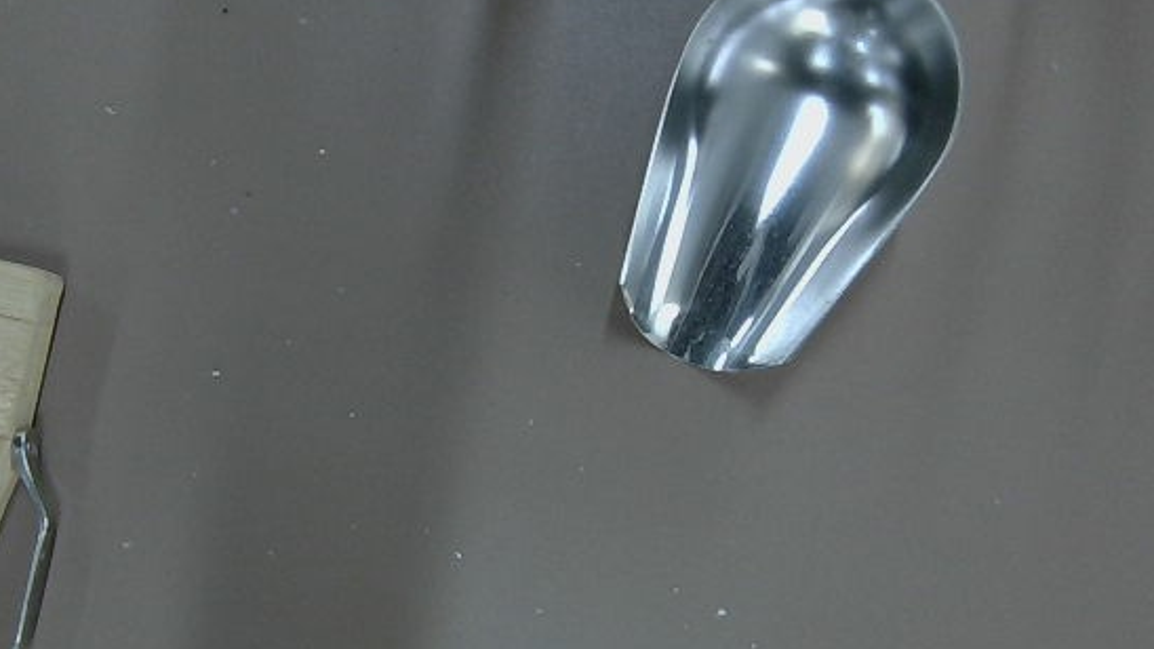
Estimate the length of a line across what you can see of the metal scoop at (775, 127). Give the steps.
Physical size ≈ 9.5 cm
Opposite edges: (669, 92), (929, 179)
Size in the image = √((929 − 669)² + (179 − 92)²) = 274 px
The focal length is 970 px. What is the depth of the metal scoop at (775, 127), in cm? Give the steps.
Depth = focal length × physical size ÷ size in the image = 970 × 9.5 ÷ 274 = 33.6 cm
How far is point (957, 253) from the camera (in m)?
0.37
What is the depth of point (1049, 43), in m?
0.37
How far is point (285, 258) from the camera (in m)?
0.38
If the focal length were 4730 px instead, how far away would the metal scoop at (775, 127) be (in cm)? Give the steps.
Depth = focal length × physical size ÷ size in the image = 4730 × 9.5 ÷ 274 = 164.0 cm
